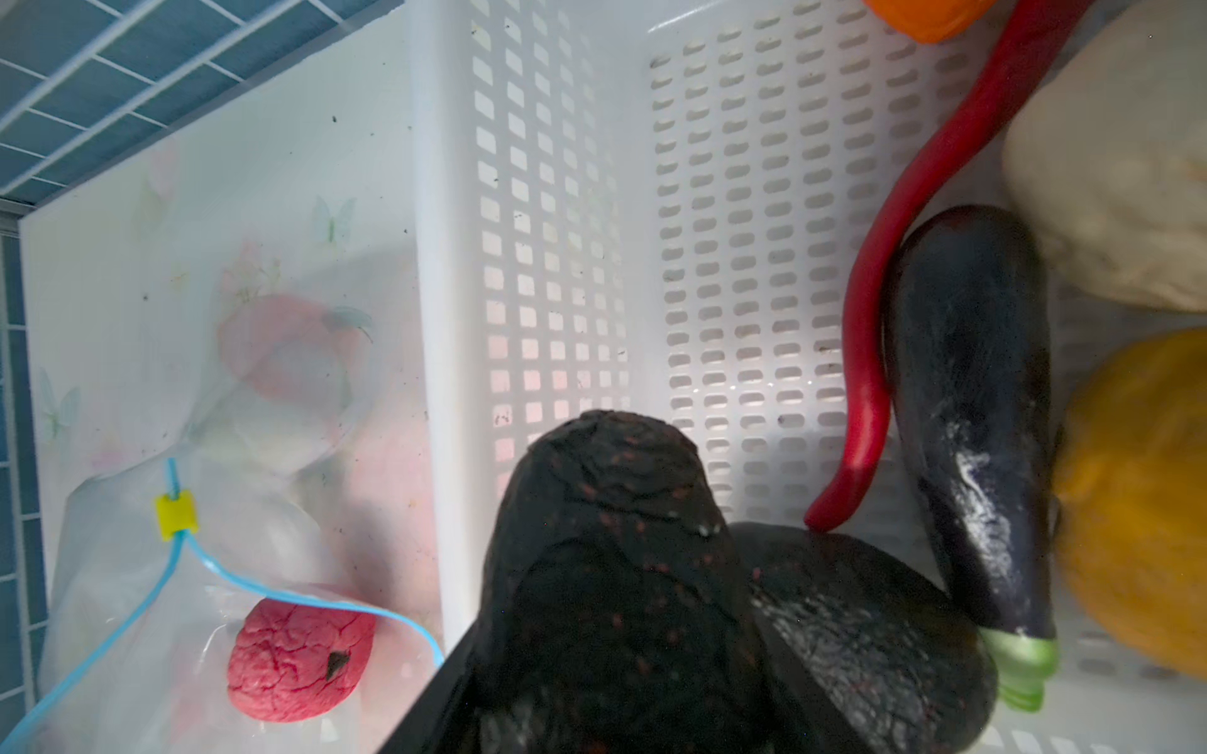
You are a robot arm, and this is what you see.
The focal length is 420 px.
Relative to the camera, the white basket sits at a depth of 0.21m.
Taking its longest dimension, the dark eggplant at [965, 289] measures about 0.12m.
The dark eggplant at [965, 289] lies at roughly 0.13m from the camera.
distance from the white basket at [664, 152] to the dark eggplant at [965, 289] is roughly 0.14m
